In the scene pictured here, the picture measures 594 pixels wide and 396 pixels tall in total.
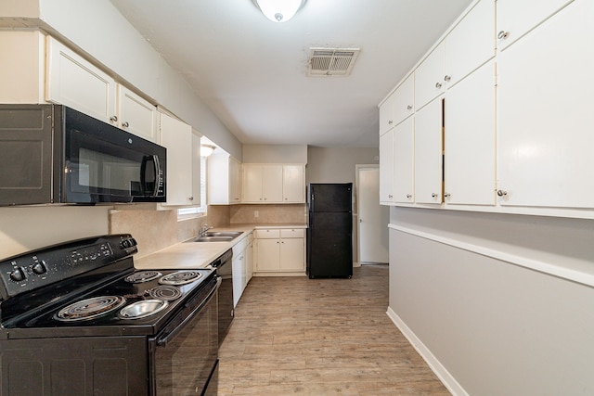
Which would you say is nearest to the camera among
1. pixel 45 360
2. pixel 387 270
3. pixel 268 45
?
pixel 45 360

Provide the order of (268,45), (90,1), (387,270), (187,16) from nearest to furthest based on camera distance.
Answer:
(90,1)
(187,16)
(268,45)
(387,270)

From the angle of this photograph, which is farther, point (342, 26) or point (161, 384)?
point (342, 26)

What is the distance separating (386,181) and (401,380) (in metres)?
1.79

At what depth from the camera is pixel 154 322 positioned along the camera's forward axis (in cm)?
94

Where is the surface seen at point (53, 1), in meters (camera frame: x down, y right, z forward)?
(-0.82, -1.01, 1.01)

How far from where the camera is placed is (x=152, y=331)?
2.98ft

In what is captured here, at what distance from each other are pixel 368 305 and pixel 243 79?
9.87 ft

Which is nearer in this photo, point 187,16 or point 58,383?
point 58,383

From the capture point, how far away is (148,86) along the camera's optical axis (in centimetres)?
167

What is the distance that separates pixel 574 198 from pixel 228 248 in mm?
2454

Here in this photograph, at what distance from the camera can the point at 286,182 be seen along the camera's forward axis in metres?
4.75

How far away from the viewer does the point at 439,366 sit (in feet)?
6.14

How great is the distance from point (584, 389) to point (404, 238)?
1561mm

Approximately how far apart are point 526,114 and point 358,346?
2.18 m

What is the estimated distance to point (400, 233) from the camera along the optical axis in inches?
101

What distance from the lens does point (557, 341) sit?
3.49 feet

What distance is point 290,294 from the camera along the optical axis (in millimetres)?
3564

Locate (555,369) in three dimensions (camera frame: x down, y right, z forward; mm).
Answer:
(756, 1137, 1067)

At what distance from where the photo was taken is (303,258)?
444 centimetres

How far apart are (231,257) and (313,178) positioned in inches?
113

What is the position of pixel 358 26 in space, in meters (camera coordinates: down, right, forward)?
(-1.11, 0.40, 1.57)

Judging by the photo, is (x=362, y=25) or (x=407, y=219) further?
(x=407, y=219)
